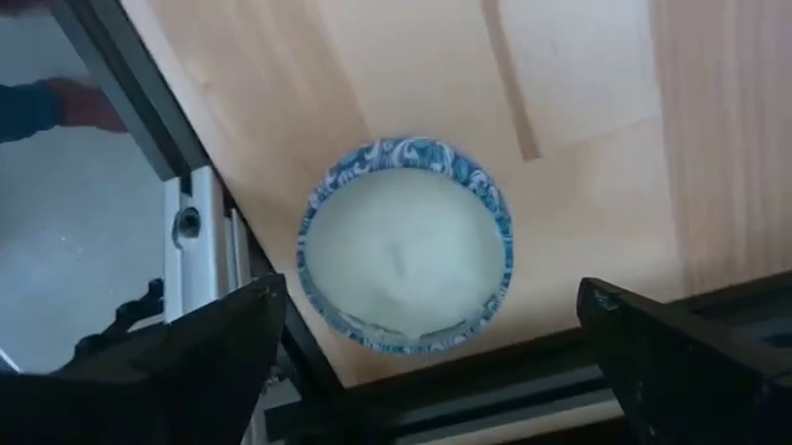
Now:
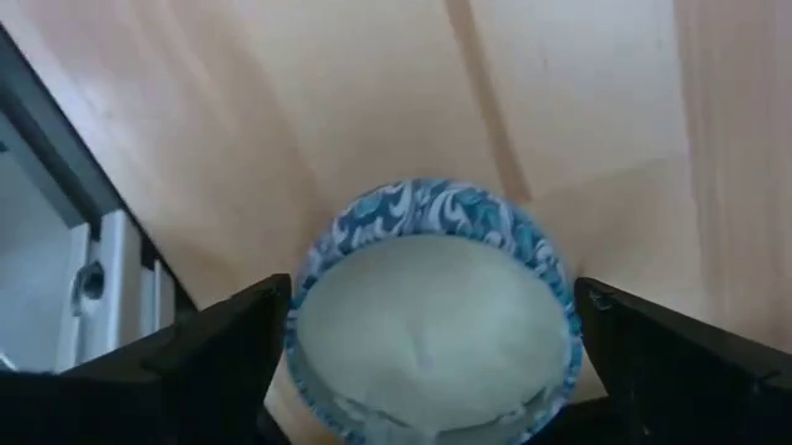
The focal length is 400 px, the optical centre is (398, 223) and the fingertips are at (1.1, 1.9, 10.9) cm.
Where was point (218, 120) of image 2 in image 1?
[294, 90]
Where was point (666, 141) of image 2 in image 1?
[643, 110]
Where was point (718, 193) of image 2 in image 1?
[683, 154]
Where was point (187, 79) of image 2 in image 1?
[271, 57]
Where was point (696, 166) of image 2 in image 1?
[667, 132]
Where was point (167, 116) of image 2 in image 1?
[253, 87]
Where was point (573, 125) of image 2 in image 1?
[574, 97]
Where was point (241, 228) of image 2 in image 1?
[305, 180]
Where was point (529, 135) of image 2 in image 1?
[541, 105]
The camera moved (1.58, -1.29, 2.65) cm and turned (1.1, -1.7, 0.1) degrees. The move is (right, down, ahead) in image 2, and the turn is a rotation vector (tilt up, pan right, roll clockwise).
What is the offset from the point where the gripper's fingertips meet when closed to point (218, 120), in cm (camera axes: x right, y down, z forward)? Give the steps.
Same point in image 1: (294, 90)
Lens distortion: small
With the camera's turn undone = (294, 90) rotated by (-1.1, 1.7, -0.1) degrees = (307, 100)
Shift in x = 307 − 218 = 89 px
Pixels from centre = 307 − 398 = -91 px
Depth = (focal length × move right − pixels from centre × move ahead) ÷ shift = (400 × 1.58 − (-91) × 2.65) ÷ 89 = (632 − (-241.15)) ÷ 89 = 873.15 ÷ 89 = 9.8 cm
Right of the camera = (x − centre x) × depth ÷ focal length = (218 − 398) × 9.8 ÷ 400 = -4.4 cm
Down from the camera = (y − centre y) × depth ÷ focal length = (120 − 223) × 9.8 ÷ 400 = -2.5 cm
From the fingertips = (right, down, depth) − fingertips = (-4.4, -2.5, 9.8) − (1.1, 1.9, 10.9) = (-5.5, -4.4, -1.1) cm
Would closing now pinch that exact spot? no
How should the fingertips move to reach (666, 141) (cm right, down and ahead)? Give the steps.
Same point in image 1: (643, 110)
Lens distortion: small
With the camera's turn undone = (643, 110) rotated by (-1.1, 1.7, -0.1) degrees = (658, 116)
Shift in y = 116 − 141 = -25 px
Pixels from centre = 116 − 223 = -107 px
Depth = (focal length × move down − pixels from centre × move ahead) ÷ shift = (400 × (-1.29) − (-107) × 2.65) ÷ (-25) = (-516 − (-283.55)) ÷ (-25) = -232.45 ÷ (-25) = 9.3 cm
Right of the camera = (x − centre x) × depth ÷ focal length = (666 − 398) × 9.3 ÷ 400 = 6.2 cm
Down from the camera = (y − centre y) × depth ÷ focal length = (141 − 223) × 9.3 ÷ 400 = -1.9 cm
From the fingertips = (right, down, depth) − fingertips = (6.2, -1.9, 9.3) − (1.1, 1.9, 10.9) = (5.1, -3.8, -1.6) cm
Would closing now pinch that exact spot? no
